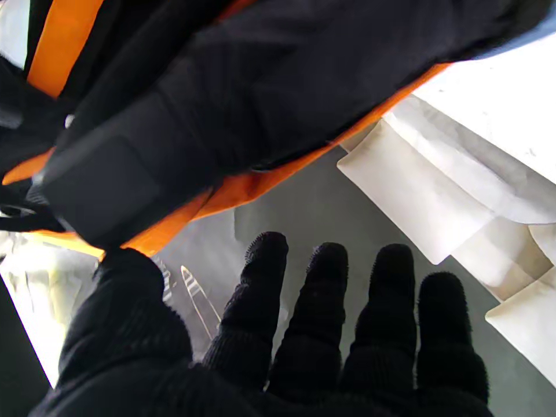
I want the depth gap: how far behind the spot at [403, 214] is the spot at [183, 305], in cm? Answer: 12.3cm
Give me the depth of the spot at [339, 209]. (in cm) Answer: 69.8cm
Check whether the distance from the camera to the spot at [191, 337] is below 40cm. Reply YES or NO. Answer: NO
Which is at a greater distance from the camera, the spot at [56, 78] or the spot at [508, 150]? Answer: The spot at [508, 150]
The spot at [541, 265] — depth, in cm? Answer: 53.1cm
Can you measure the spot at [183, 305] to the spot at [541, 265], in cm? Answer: 75.0cm
